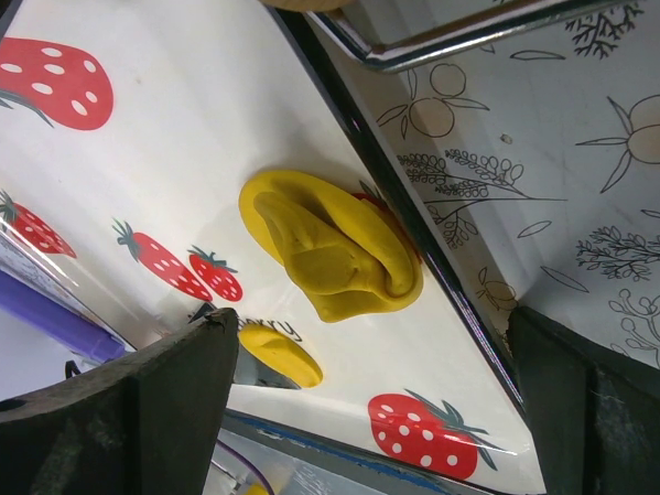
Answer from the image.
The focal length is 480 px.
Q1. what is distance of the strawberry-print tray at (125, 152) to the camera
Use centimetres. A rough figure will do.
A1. 20 centimetres

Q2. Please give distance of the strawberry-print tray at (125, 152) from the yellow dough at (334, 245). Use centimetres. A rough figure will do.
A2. 11 centimetres

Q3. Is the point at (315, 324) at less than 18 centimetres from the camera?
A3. no

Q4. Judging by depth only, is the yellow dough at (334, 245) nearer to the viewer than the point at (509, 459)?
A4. yes

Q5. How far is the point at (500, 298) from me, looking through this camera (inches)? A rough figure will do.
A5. 6 inches

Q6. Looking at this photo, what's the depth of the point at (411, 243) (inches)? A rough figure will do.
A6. 5 inches

